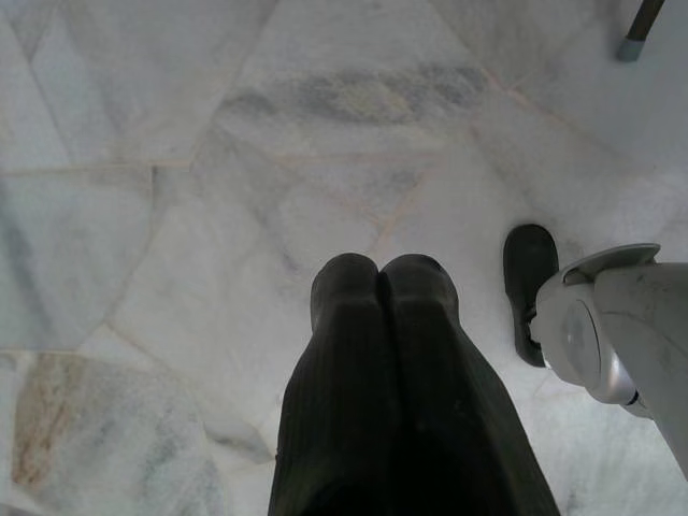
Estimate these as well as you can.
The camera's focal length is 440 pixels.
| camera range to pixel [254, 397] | 0.690 m. |
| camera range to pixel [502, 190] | 0.602 m. |
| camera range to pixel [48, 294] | 0.739 m. |
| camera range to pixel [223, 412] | 0.702 m. |
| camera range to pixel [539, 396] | 0.617 m. |
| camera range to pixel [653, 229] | 0.577 m. |
